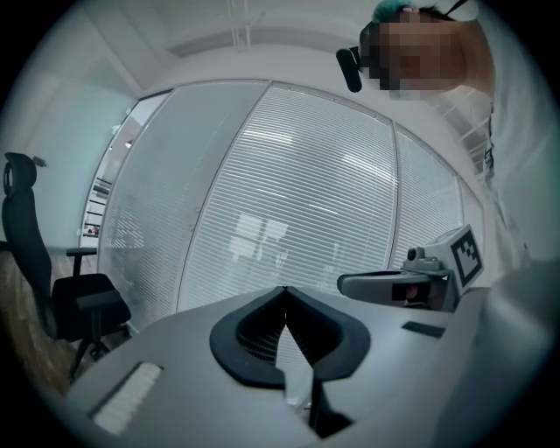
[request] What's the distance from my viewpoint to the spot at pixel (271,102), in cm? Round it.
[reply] The spot at pixel (271,102) sits about 79 centimetres away.
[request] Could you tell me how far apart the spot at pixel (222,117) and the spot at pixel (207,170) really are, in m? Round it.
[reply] It's about 0.46 metres.
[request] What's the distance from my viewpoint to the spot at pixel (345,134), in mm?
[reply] I'd say 761 millimetres.
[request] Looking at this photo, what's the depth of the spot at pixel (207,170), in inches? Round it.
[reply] That's 28 inches.
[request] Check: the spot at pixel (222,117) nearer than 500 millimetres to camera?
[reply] no
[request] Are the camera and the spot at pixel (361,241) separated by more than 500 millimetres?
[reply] yes
